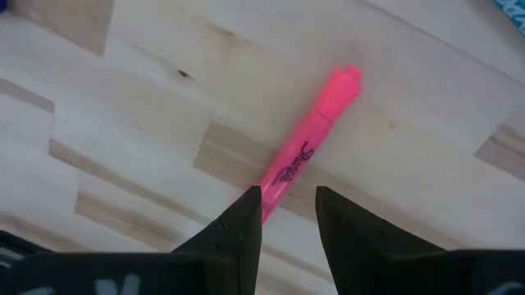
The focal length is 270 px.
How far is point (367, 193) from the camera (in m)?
0.172
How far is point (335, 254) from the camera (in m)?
0.085
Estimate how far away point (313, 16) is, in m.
0.137
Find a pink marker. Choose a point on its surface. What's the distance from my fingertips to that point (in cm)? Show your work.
Where the fingertips would meet: at (289, 194), depth ≈ 10.9 cm
Pink marker: at (310, 141), depth ≈ 14.9 cm
Ahead = object depth − fingertip depth = 14.9 − 10.9 = 4.0 cm
Right of the fingertips ≈ 1.6 cm
Down from the fingertips ≈ -2.3 cm
Straight-line distance = √(ahead² + right² + down²) = √(4.0² + 1.6² + (-2.3)²) = 4.9 cm
